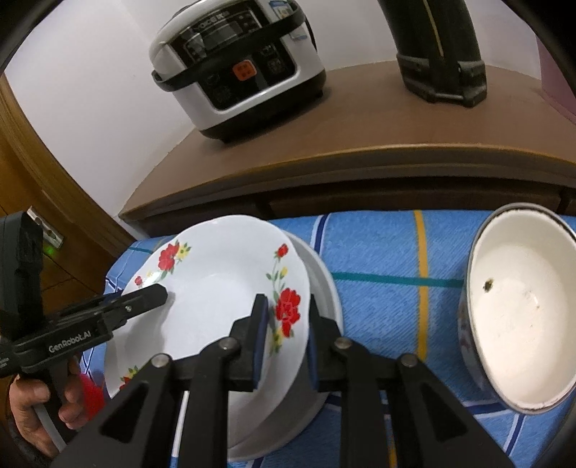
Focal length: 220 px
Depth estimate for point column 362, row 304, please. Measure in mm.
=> Looking through the camera, point column 362, row 304 is about 124 mm away.
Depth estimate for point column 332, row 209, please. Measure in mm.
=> Looking through the camera, point column 332, row 209 is about 202 mm away.
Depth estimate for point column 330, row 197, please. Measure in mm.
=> Looking through the camera, point column 330, row 197 is about 194 mm away.
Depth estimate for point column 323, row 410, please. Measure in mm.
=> Looking through the camera, point column 323, row 410 is about 94 mm away.
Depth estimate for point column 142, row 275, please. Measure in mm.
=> Looking through the camera, point column 142, row 275 is about 175 mm away.
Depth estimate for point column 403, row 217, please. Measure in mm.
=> Looking through the camera, point column 403, row 217 is about 146 mm away.
